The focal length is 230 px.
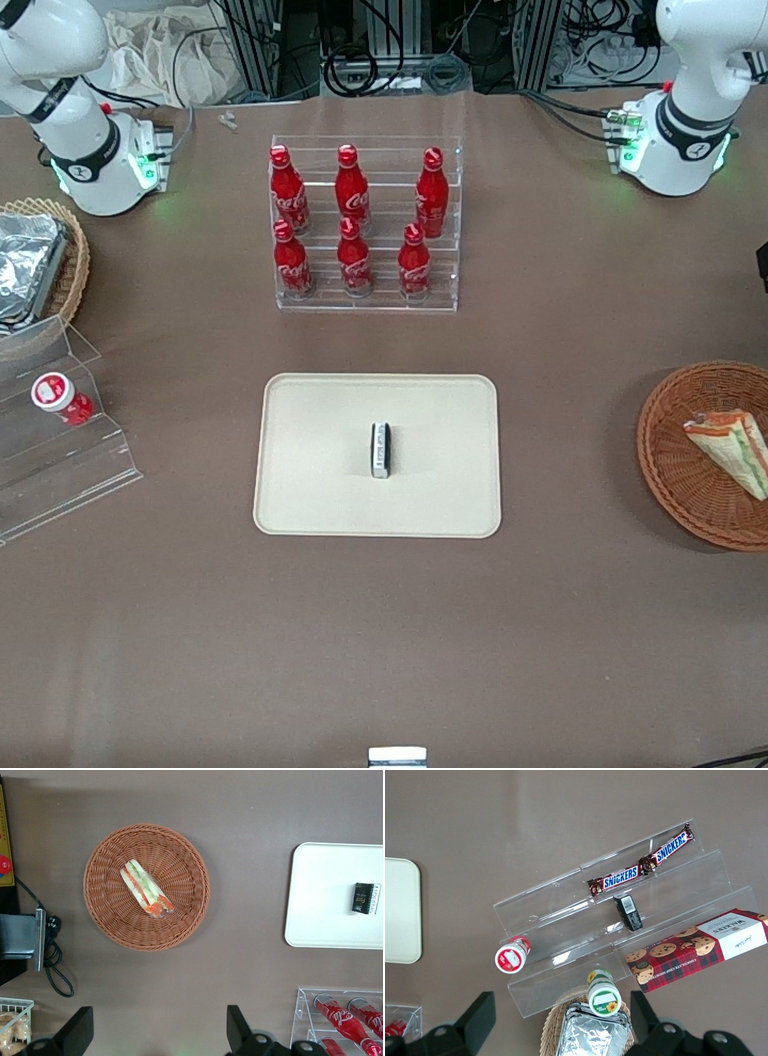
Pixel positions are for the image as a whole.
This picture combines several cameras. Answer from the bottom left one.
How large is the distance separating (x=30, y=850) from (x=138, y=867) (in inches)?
11.53

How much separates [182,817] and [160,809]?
0.058 meters

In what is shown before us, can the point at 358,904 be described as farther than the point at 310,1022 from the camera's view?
No

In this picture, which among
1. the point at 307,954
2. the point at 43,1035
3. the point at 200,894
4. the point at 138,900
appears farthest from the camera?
the point at 43,1035

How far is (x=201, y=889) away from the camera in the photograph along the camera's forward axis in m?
0.549

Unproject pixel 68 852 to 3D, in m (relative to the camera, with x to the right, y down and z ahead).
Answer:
(-0.311, -0.159, 0.576)

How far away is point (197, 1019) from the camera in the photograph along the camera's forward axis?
0.657 meters

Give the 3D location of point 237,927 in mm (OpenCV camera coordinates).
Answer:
(115, 29, 607)

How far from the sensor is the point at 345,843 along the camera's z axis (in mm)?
568

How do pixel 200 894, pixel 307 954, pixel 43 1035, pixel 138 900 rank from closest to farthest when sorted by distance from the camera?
pixel 138 900, pixel 200 894, pixel 307 954, pixel 43 1035

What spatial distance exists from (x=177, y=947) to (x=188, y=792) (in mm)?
386

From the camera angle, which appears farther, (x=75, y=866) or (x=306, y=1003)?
(x=306, y=1003)

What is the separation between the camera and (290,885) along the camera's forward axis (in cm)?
58.5

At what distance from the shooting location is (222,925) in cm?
60.7

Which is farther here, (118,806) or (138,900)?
(118,806)

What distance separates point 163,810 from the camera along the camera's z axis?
1.826 feet

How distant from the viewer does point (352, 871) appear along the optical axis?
57.9cm

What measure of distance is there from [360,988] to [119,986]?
2.186 feet

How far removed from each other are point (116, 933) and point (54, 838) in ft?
0.930

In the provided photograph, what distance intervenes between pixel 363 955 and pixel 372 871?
0.736ft

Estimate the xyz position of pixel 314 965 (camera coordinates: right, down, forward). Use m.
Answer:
(0.329, 0.135, 0.626)

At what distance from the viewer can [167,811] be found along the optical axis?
55.7 cm

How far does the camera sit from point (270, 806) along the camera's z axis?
554 mm
